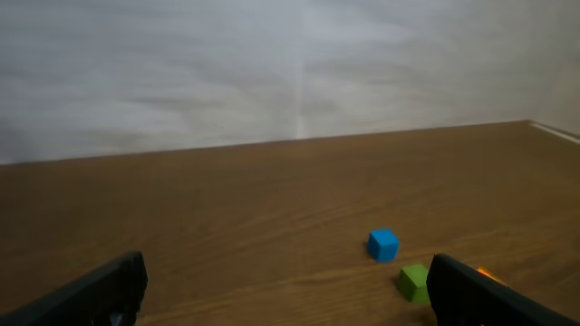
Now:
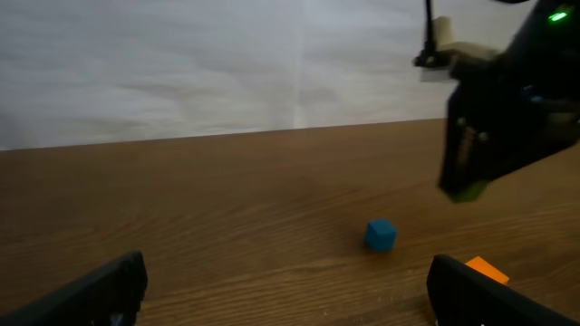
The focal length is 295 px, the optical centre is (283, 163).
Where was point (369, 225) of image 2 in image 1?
[371, 235]
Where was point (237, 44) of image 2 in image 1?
[240, 58]
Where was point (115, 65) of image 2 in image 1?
[120, 79]
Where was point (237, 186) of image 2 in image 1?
[241, 197]
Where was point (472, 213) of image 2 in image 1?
[475, 223]
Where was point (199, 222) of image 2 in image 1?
[203, 234]
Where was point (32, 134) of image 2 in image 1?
[38, 147]
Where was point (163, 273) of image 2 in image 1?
[167, 286]
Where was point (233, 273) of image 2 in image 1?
[237, 286]
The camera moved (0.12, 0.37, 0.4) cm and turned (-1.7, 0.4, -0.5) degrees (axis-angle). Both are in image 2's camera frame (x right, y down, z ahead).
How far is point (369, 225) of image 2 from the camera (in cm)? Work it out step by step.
Same point in image 1: (371, 235)
Lens distortion: small
With the camera's turn undone = (371, 235) rotated by (1.7, -0.4, 0.5) degrees = (368, 226)
Shift in x = 368 - 369 = -1 px, too small to triangulate
Depth by eye ≈ 37.1 cm
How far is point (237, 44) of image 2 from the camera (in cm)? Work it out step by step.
Same point in image 1: (240, 58)
Lens distortion: small
With the camera's turn undone = (240, 58) rotated by (1.7, -0.4, 0.5) degrees = (238, 48)
Shift in y = 48 - 44 = 4 px, too small to triangulate
Depth by eye ≈ 56.5 cm
